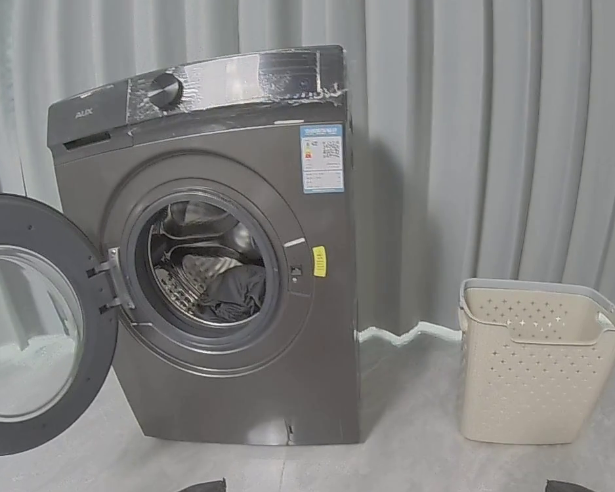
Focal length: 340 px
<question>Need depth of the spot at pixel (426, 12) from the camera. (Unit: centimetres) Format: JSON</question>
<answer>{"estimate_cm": 96.5}</answer>
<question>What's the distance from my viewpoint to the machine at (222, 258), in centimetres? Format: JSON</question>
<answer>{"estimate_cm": 94.4}</answer>
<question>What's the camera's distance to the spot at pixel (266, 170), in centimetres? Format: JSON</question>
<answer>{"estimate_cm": 58.6}</answer>
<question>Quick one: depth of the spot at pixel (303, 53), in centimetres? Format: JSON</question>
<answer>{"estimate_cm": 53.0}</answer>
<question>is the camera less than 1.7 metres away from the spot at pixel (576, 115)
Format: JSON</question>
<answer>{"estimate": true}</answer>
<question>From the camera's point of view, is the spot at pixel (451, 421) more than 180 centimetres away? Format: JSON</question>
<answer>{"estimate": false}</answer>
